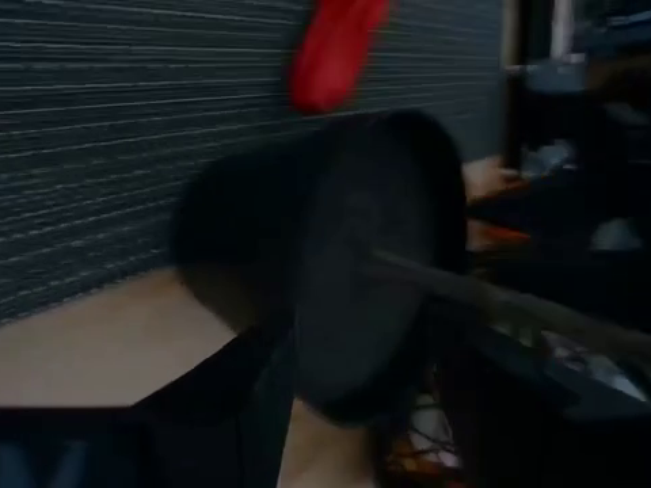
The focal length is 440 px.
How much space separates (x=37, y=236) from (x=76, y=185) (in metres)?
0.024

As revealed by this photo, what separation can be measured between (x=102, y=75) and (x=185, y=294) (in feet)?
0.333

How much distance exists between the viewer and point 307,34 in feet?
0.785

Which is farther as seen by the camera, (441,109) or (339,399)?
(441,109)

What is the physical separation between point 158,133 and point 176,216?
0.037m

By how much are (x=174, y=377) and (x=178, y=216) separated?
8.0 cm

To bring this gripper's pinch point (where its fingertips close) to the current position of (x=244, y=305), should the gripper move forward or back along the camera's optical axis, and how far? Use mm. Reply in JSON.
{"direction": "forward", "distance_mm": 53}

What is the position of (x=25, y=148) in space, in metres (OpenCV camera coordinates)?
(-0.107, -0.034, 0.155)

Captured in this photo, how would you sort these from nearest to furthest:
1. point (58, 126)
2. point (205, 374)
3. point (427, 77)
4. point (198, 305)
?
1. point (205, 374)
2. point (58, 126)
3. point (198, 305)
4. point (427, 77)

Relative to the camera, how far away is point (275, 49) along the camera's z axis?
22.9cm

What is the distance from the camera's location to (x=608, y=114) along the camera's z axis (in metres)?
0.238

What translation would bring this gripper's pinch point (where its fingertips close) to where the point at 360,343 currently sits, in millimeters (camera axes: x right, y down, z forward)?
(5, 25, 91)

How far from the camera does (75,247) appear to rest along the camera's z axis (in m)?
0.173

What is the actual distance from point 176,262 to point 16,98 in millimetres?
89

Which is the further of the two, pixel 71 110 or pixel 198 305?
pixel 198 305

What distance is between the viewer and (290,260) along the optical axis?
141 mm

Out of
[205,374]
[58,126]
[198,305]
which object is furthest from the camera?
[198,305]

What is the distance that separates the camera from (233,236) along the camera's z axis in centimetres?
16.4

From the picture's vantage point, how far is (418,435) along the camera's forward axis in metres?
0.342

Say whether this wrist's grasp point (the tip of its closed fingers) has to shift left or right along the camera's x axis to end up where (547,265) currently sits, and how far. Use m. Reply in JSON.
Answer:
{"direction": "right", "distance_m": 0.082}

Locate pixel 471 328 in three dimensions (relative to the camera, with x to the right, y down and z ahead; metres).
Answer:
(0.029, 0.017, 0.087)

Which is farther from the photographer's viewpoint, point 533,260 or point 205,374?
point 533,260

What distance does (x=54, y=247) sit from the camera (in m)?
0.167

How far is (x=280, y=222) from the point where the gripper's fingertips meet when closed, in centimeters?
5.3

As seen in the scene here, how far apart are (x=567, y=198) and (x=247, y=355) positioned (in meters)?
0.201

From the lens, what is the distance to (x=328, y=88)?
0.753 ft

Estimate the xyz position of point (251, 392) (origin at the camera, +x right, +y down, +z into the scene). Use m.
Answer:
(-0.011, 0.021, 0.062)
